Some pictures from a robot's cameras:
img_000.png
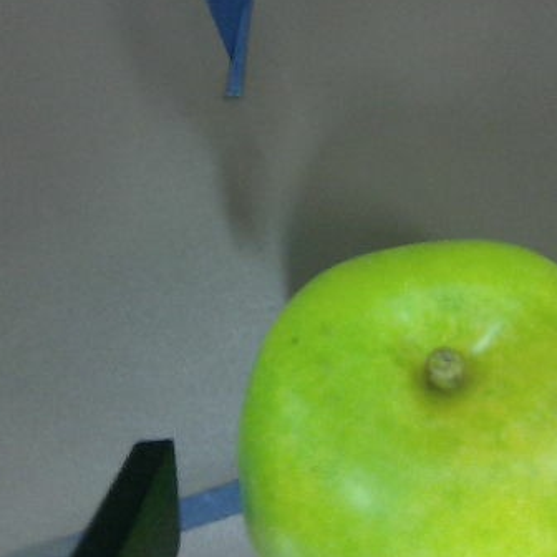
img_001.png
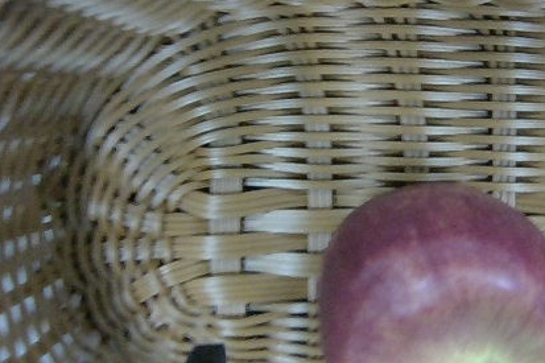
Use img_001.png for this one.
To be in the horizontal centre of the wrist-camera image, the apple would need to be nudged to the left.
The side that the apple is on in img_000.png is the right.
